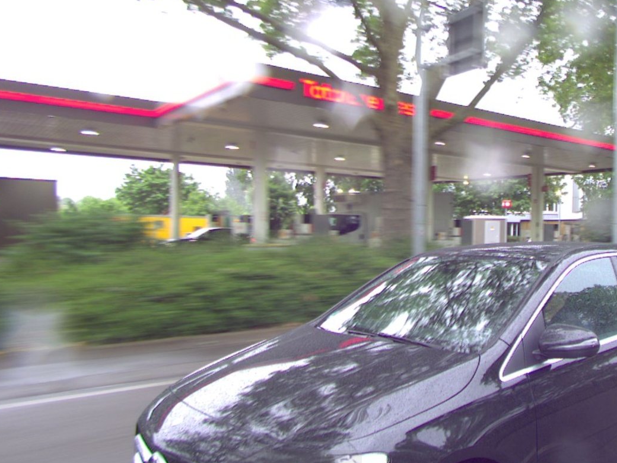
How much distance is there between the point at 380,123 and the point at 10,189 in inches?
800

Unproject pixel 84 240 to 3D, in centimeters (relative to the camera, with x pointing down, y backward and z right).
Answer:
(13, -1004, -351)

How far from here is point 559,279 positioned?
292cm

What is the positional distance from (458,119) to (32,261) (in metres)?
11.0

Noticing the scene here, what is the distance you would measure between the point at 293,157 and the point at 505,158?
34.4 ft

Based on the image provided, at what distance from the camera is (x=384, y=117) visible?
15201 millimetres

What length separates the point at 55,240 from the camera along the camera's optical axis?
10.1 meters

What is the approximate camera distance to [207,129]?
22332 millimetres

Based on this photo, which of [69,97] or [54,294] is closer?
[54,294]

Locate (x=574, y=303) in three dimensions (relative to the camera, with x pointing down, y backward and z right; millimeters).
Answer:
(434, -3517, 1682)

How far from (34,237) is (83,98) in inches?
428

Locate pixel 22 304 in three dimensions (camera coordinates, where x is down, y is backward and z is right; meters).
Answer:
(0.97, -8.72, -3.85)

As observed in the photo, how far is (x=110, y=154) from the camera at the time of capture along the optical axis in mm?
30661

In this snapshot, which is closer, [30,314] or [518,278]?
[518,278]

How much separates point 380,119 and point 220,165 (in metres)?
19.5

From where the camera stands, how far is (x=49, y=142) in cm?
2631

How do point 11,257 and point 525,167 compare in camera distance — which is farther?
point 525,167

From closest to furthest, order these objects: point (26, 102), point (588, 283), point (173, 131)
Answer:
point (588, 283) → point (26, 102) → point (173, 131)

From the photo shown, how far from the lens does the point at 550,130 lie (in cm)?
2189

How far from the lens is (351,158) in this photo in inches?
1190

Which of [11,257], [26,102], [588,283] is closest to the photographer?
[588,283]

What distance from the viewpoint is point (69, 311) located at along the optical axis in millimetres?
7807

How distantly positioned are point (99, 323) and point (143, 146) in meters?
20.9
